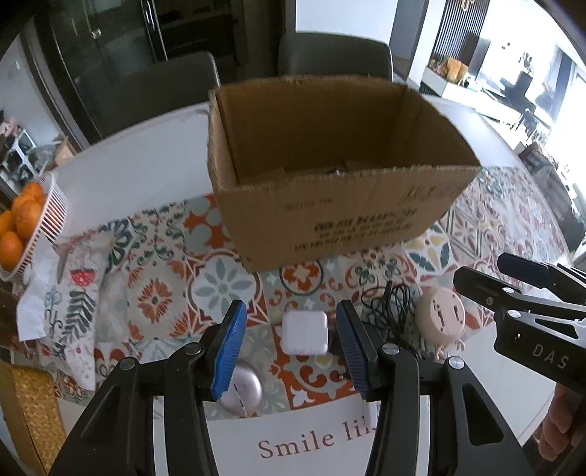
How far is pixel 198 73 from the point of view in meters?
0.42

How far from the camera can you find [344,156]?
0.32 meters

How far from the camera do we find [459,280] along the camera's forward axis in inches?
4.62

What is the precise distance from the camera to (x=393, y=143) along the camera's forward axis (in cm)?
28.7

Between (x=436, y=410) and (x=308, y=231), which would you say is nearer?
(x=436, y=410)

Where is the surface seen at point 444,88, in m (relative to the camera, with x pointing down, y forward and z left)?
(-1.542, 1.594, -1.539)

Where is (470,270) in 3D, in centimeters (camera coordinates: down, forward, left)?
(1.9, 11.2, -11.1)

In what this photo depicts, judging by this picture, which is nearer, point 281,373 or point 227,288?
point 281,373

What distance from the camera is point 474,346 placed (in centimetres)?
21.4

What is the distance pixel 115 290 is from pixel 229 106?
0.28 metres

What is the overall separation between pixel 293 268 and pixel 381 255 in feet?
0.36

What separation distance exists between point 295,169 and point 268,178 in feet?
0.14

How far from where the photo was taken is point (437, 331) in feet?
0.64

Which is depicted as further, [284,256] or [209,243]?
[209,243]

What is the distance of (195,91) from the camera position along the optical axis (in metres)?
0.44

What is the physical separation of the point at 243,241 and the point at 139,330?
7.43 inches

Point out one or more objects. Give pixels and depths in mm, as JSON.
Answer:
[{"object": "white cube adapter", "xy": [304, 332], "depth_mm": 204}, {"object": "silvery mouse", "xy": [242, 390], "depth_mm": 177}]

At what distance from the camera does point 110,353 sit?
0.20m
